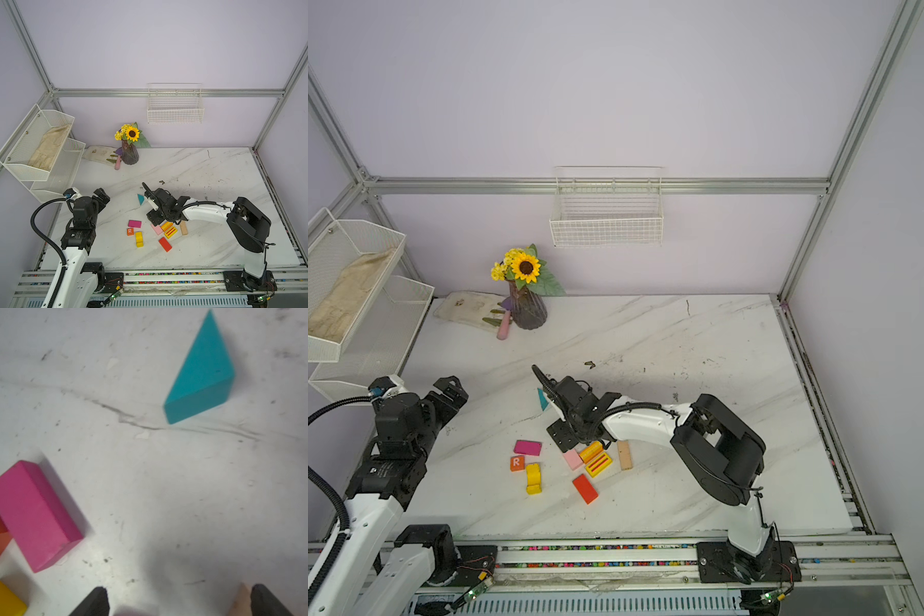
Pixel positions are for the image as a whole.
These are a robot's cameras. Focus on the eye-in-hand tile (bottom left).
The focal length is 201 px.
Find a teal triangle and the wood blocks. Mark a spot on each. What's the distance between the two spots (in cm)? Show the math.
Teal triangle: pixel (200, 370), depth ~ 10.6 cm
Wood blocks: pixel (33, 515), depth ~ 12.1 cm
Gap across the image ~ 12.3 cm
Depth gap = 12.1 - 10.6 = 1.5 cm
Total distance = sqrt(gap across the image**2 + depth gap**2) = sqrt(12.3**2 + 1.5**2) = 12.4 cm
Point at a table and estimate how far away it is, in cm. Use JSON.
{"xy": [296, 493], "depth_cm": 12.4}
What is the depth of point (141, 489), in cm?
13.2
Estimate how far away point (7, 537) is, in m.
0.133
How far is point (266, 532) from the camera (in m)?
0.123
